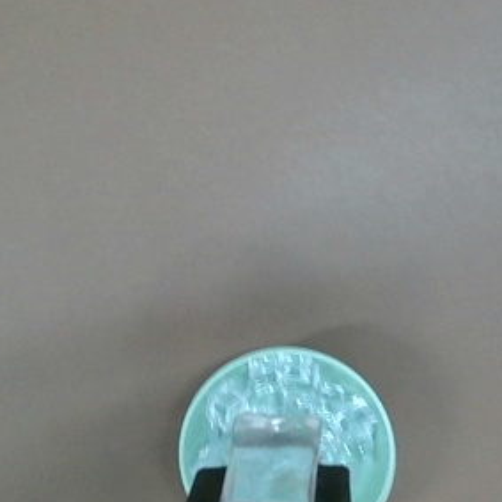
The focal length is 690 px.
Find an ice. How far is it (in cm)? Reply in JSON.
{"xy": [270, 481], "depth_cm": 14.8}
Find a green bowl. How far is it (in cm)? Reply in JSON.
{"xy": [373, 472], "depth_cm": 43.4}
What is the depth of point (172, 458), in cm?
47.9
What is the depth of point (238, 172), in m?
0.47
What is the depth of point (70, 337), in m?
0.48
